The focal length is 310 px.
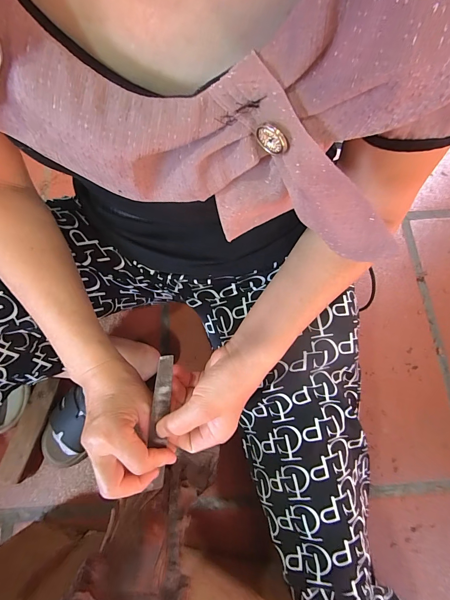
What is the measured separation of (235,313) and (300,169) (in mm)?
250

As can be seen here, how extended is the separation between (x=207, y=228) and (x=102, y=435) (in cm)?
20.6

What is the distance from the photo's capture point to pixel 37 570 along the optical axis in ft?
1.266

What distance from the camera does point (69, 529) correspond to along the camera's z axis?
1.572 feet

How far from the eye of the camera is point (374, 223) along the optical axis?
0.159 metres

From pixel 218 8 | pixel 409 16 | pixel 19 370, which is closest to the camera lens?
pixel 409 16

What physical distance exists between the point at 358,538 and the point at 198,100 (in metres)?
0.446

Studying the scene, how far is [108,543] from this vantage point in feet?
1.012

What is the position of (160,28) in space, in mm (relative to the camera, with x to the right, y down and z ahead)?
(-29, -121, 139)

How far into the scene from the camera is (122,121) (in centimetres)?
14.7

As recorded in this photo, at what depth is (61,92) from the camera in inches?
5.54

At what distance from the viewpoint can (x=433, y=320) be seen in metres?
0.596

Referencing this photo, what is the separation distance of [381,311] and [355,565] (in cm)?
41.0

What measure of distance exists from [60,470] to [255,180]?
1.864ft

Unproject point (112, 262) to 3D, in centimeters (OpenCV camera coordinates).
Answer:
(-13.5, -4.5, 37.3)

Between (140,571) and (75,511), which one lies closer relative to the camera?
(140,571)

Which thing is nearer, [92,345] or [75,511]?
[92,345]

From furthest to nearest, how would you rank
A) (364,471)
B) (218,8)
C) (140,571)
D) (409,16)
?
(364,471)
(140,571)
(218,8)
(409,16)

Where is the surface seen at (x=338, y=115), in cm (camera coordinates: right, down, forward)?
(5.3, -8.5, 14.4)

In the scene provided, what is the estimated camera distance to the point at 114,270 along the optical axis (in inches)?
14.84

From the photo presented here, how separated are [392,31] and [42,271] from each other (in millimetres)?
302

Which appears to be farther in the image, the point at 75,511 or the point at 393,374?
the point at 393,374

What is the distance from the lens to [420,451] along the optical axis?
1.725 ft
